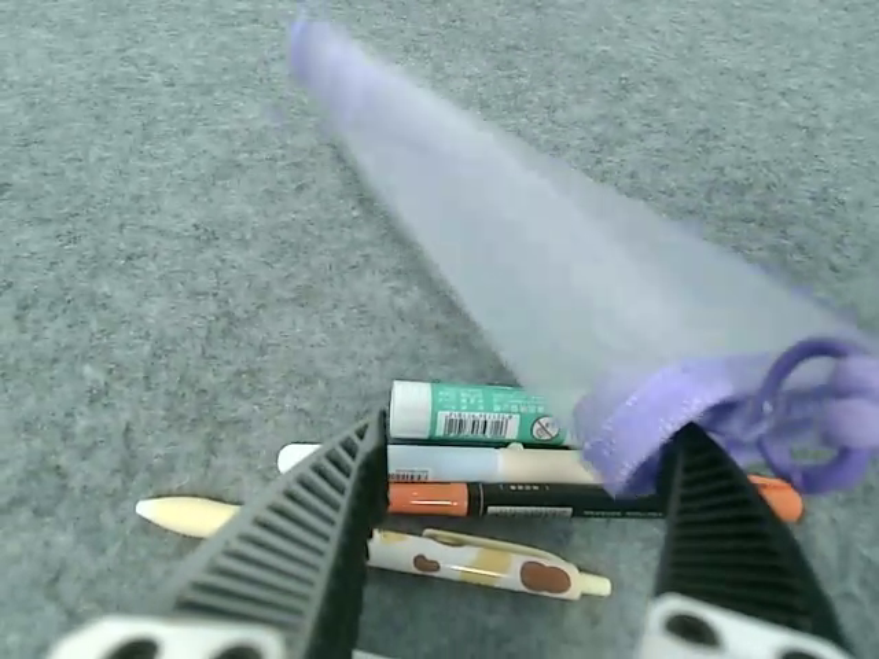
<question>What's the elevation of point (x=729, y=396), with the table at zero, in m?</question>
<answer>approx. 0.104 metres</answer>
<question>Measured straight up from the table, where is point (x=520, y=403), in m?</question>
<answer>approx. 0.015 metres</answer>
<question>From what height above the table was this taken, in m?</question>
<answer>approx. 0.197 metres</answer>
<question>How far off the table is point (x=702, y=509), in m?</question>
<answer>approx. 0.110 metres</answer>
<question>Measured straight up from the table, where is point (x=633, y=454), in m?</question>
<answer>approx. 0.095 metres</answer>
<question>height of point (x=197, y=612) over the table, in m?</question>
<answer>approx. 0.111 metres</answer>
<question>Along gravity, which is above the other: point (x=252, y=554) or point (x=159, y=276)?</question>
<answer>point (x=252, y=554)</answer>
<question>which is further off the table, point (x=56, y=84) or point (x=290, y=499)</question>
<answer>point (x=290, y=499)</answer>
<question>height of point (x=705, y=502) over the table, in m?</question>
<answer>approx. 0.110 metres</answer>
